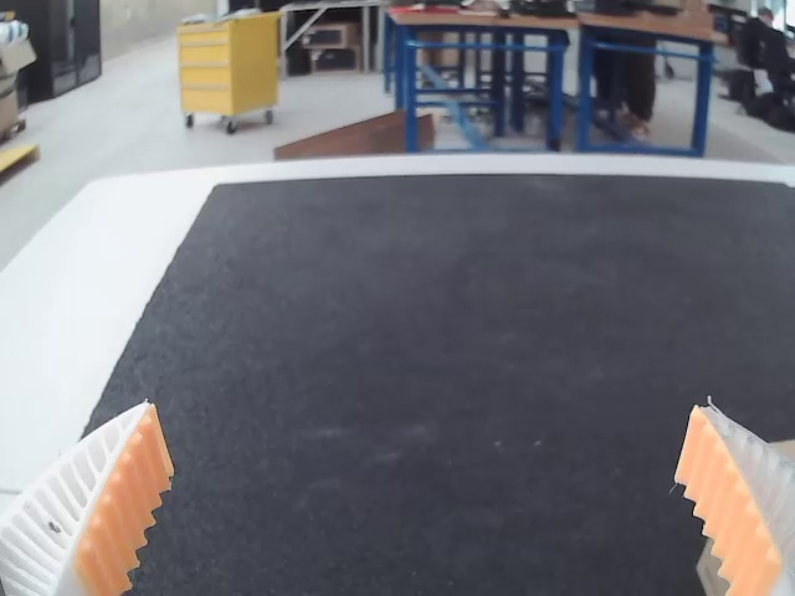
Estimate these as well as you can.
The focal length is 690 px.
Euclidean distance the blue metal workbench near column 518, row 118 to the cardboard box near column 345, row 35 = 255.2 cm.
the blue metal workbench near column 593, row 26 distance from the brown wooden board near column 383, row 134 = 108.2 cm.
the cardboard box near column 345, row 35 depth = 569.1 cm.
